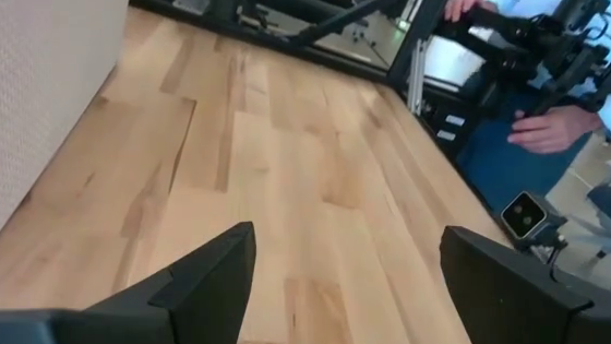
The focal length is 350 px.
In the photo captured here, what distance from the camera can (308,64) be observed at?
679 millimetres

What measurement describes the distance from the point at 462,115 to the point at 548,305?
82.0 centimetres

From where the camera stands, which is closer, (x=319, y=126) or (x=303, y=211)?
(x=303, y=211)

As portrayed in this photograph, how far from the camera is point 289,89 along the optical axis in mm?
547

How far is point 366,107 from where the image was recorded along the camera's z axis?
1.985ft

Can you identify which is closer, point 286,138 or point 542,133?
point 286,138

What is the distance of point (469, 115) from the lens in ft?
2.642

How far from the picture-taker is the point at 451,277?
0.097 metres

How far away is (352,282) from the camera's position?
27.4 centimetres

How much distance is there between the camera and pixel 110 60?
0.375m

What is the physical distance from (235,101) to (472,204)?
0.333 meters

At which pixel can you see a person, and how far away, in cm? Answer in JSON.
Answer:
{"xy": [559, 129], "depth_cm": 63.8}

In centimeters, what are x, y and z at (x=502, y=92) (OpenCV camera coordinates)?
(44.8, -18.1, 78.7)

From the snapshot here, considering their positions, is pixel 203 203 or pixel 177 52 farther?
pixel 177 52

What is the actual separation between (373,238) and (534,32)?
1.915 ft

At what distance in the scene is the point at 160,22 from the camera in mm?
584

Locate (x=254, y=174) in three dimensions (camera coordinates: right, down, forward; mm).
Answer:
(-48, 2, 341)

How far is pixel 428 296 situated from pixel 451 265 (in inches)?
8.51
